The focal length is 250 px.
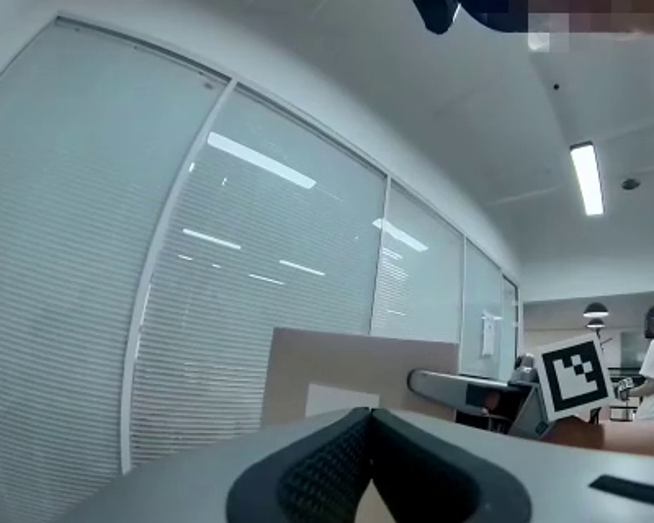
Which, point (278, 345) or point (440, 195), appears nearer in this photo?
point (278, 345)

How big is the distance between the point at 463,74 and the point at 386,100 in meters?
0.878

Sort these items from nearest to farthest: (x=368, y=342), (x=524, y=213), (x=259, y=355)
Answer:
(x=368, y=342) < (x=259, y=355) < (x=524, y=213)

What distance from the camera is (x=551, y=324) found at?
3767mm

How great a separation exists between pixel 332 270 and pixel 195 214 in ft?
2.274

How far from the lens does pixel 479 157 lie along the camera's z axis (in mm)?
2635

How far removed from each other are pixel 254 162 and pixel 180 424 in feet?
3.809

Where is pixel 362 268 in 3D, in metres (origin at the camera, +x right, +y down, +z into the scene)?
(0.200, 0.041, 1.409)

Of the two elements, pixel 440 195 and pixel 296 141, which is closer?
pixel 296 141

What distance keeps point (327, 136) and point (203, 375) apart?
1383mm

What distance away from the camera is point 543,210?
2.950 metres

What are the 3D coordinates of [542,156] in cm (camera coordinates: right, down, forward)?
(253.4, -138.2, 222.7)

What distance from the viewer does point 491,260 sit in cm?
256.3

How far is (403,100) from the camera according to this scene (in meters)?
2.029

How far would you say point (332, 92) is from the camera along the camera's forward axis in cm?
152.4

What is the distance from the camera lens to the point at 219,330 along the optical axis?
3.141ft

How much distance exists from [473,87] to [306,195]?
83.66 inches

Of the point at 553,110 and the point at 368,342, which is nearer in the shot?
the point at 368,342

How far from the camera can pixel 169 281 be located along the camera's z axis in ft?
2.918

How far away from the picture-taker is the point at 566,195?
2518 millimetres

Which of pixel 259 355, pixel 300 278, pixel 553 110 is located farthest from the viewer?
pixel 553 110

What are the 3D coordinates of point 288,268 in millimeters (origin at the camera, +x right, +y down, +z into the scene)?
(-181, 33, 1168)

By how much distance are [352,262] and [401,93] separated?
1802 mm
